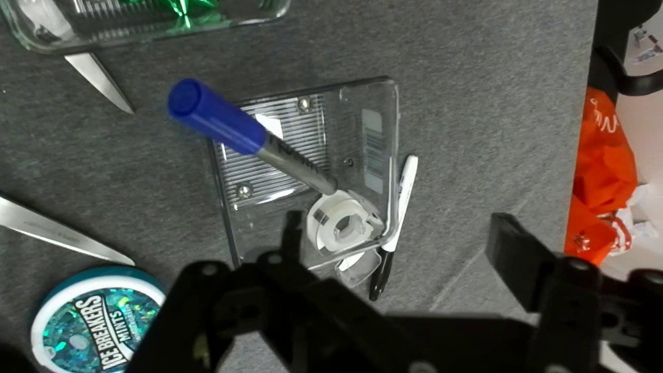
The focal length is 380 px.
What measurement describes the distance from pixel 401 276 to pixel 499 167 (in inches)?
5.70

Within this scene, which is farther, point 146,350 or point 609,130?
point 609,130

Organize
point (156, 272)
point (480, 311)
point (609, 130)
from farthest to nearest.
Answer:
point (609, 130)
point (480, 311)
point (156, 272)

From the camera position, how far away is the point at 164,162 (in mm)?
238

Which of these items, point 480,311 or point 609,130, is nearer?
point 480,311

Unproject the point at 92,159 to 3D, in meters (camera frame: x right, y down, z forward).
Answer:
(-0.138, -0.017, 0.220)

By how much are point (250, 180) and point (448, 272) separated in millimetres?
246

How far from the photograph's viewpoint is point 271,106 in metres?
0.253

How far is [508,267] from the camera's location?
0.482 feet

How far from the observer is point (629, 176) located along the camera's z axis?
1.346m

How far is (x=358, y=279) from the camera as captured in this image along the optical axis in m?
0.344

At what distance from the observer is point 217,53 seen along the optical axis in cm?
22.9

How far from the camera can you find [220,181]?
0.257 meters

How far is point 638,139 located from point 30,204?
1.928 metres

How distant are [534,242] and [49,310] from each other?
255 mm

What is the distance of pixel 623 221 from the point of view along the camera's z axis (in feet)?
4.801

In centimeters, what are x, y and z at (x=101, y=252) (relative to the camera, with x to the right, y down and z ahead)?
(-14.3, 3.9, 23.6)

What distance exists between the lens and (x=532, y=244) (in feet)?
0.434

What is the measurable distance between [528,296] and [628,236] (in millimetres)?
1707

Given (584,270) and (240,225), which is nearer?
(584,270)

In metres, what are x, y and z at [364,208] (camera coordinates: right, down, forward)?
(0.026, 0.016, 0.298)

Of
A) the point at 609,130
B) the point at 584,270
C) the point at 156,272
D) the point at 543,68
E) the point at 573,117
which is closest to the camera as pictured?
the point at 584,270

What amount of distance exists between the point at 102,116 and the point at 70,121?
1.6 cm
